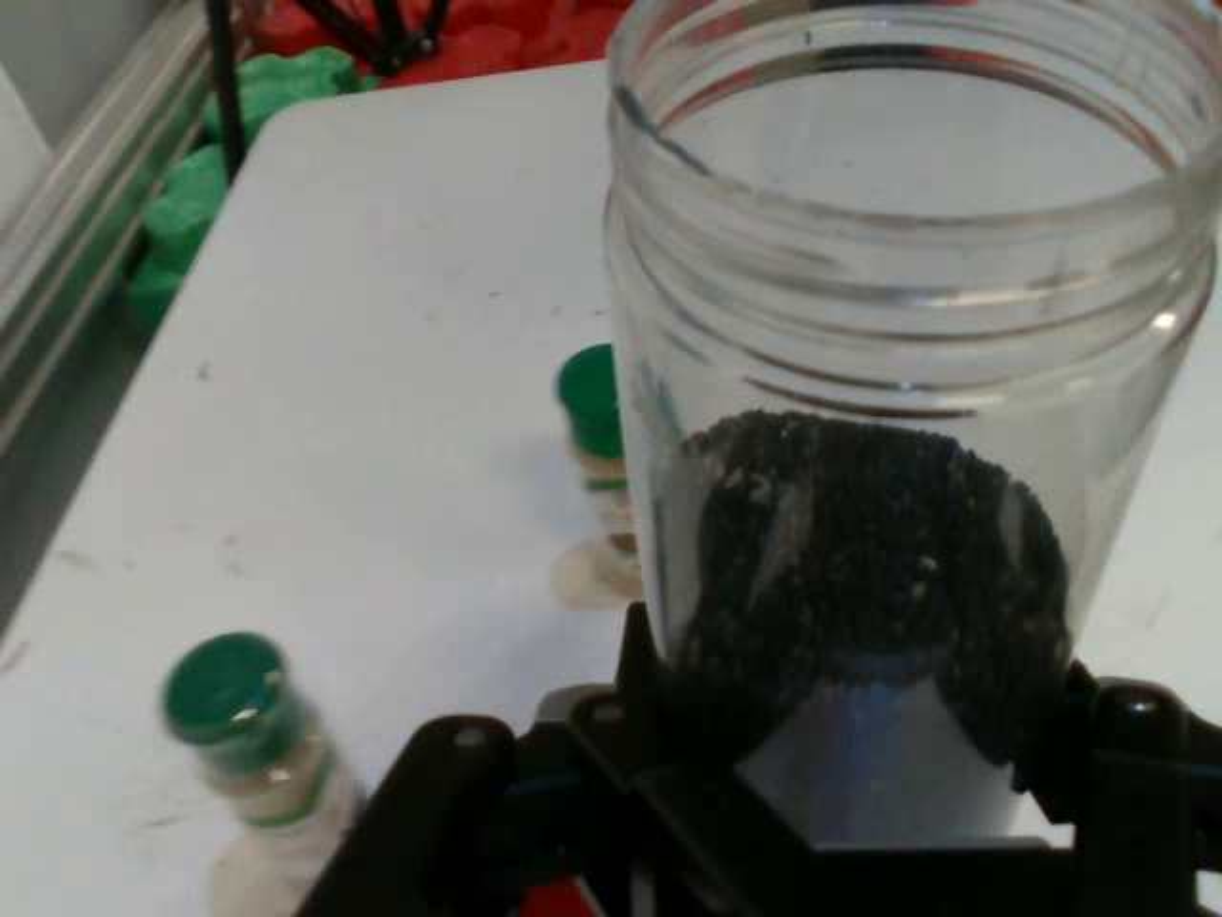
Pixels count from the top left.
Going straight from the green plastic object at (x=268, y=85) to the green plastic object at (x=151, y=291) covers 9.0 in.
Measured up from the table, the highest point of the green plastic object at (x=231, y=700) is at 4.0 in.
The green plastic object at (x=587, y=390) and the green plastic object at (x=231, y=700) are 5.9 in apart.
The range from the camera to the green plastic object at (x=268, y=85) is 38.2 in.
